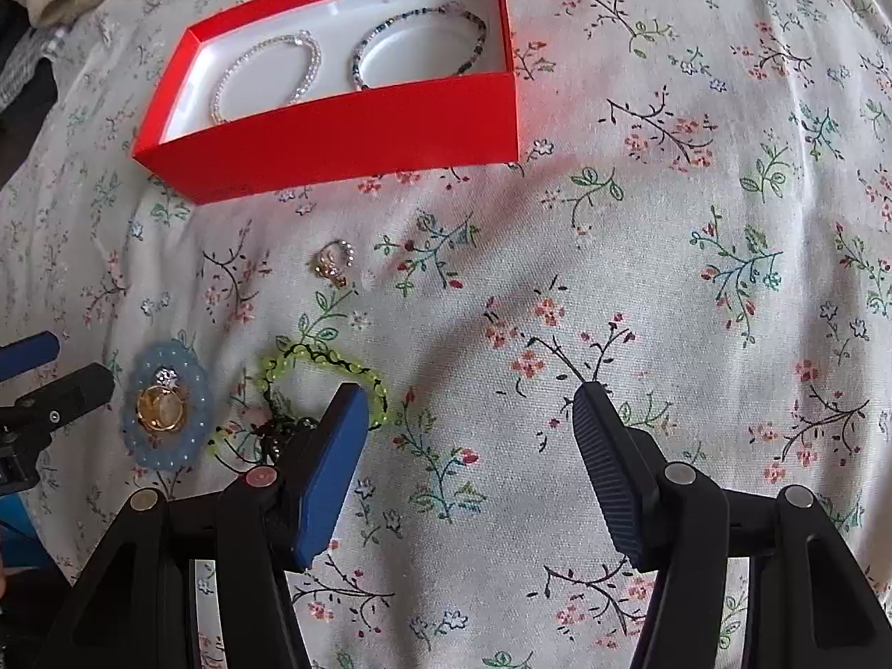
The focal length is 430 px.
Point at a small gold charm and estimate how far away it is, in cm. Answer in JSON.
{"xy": [333, 258], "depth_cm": 18.0}
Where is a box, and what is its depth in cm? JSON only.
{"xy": [346, 139], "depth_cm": 16.1}
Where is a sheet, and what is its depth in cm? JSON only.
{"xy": [765, 229], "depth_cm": 15.4}
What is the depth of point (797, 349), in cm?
14.0
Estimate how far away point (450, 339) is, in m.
0.163
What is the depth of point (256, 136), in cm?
15.3
